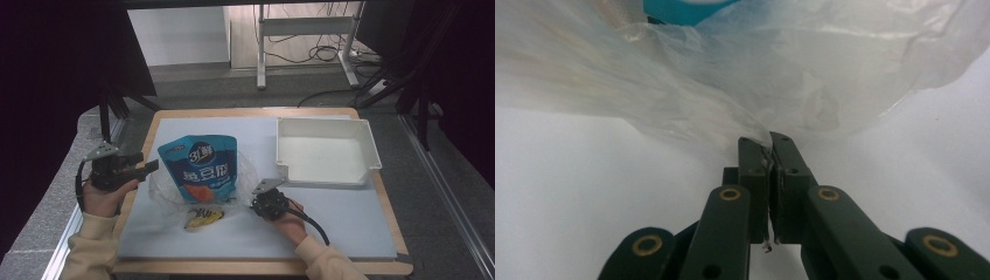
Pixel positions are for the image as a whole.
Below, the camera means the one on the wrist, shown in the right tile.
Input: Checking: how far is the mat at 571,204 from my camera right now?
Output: Roughly 15.0 centimeters.
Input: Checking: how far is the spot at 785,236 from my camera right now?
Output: Roughly 8.1 centimeters.
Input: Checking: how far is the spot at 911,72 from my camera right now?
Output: Roughly 16.7 centimeters.
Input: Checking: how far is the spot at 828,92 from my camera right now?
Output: Roughly 16.2 centimeters.
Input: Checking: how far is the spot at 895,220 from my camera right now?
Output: Roughly 13.2 centimeters.
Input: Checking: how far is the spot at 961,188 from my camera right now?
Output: Roughly 13.5 centimeters.
